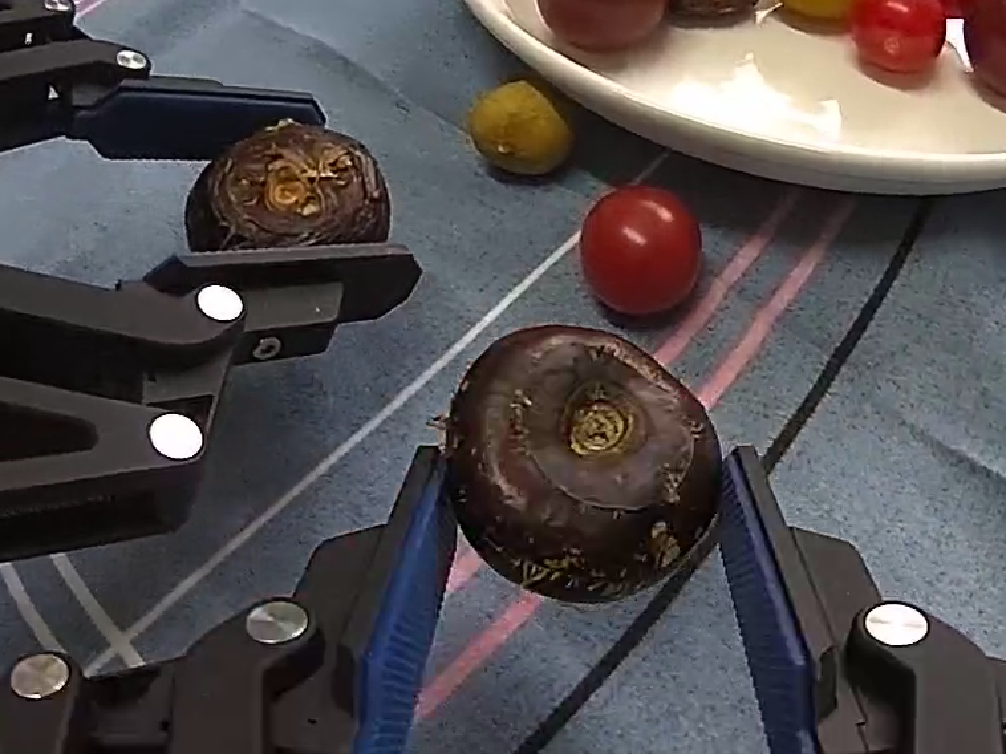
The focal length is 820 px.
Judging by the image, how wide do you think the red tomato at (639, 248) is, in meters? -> Close to 0.03m.
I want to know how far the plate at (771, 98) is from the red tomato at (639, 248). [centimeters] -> The distance is about 8cm.
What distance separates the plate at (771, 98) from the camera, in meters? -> 0.23m, roughly.
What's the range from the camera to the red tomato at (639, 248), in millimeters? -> Approximately 179mm.
